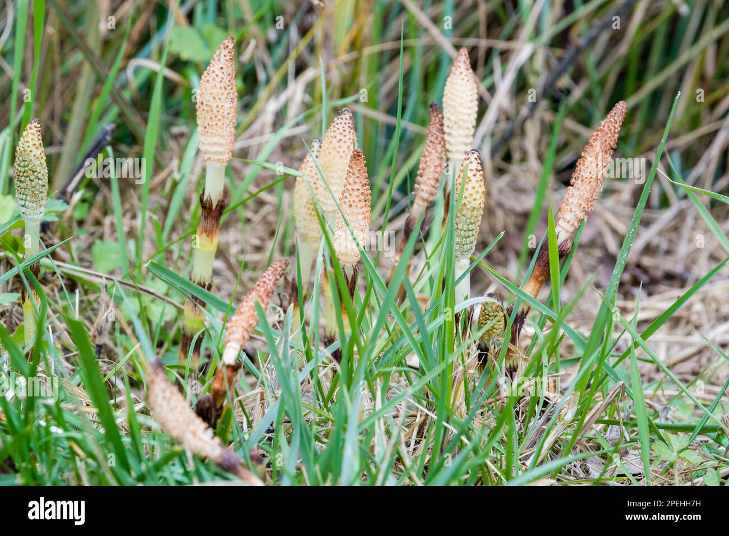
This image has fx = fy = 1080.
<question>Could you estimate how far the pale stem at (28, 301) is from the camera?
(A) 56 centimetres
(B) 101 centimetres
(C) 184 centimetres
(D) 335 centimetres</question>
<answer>A</answer>
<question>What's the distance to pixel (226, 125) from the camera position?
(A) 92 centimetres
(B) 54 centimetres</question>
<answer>B</answer>
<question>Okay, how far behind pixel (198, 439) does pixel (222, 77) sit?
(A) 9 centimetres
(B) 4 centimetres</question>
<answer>A</answer>
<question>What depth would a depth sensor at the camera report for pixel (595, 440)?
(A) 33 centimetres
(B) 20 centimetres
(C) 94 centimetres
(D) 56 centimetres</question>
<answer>D</answer>
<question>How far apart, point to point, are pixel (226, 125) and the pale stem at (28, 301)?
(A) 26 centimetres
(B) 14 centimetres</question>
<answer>B</answer>
